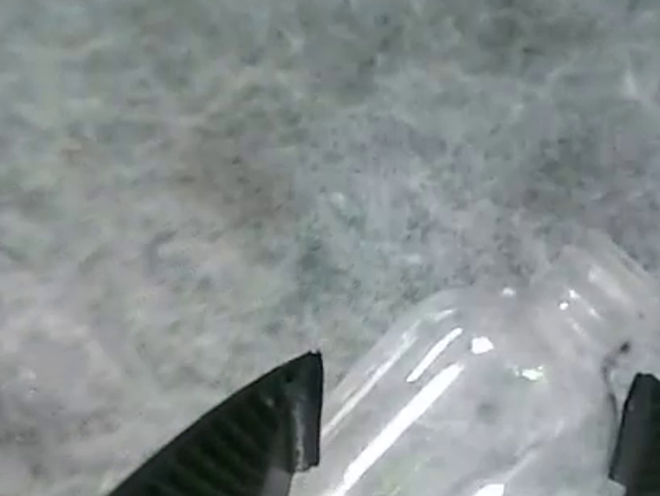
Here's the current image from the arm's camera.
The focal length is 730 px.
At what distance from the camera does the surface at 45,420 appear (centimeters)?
approx. 15.2cm
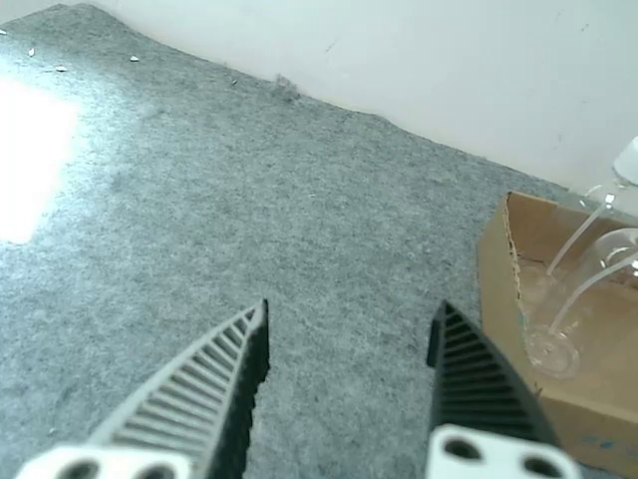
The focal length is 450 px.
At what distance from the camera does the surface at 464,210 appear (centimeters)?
approx. 37.8cm
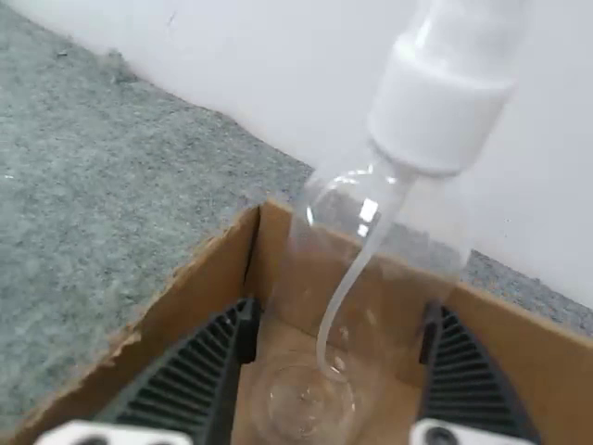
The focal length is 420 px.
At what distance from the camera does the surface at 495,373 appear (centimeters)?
approx. 9.2cm
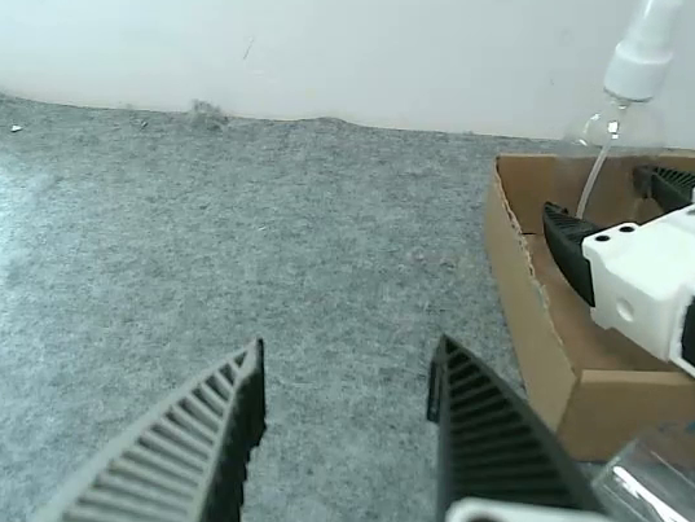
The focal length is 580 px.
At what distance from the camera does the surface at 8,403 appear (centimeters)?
approx. 31.9cm
